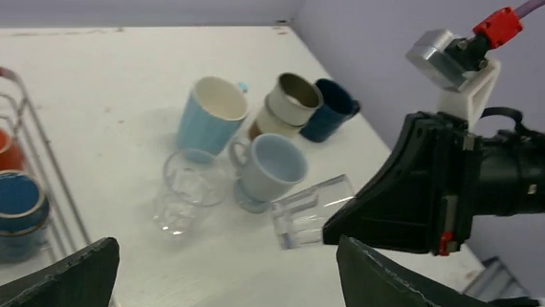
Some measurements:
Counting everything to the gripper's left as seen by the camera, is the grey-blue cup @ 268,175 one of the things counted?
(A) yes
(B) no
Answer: B
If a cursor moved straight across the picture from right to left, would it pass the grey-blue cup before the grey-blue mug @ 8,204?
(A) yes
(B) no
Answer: A
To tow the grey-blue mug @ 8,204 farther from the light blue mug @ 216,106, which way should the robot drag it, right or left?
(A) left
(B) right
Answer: A
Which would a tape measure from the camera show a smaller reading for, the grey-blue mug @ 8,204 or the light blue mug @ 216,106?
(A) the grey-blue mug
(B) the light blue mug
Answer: A
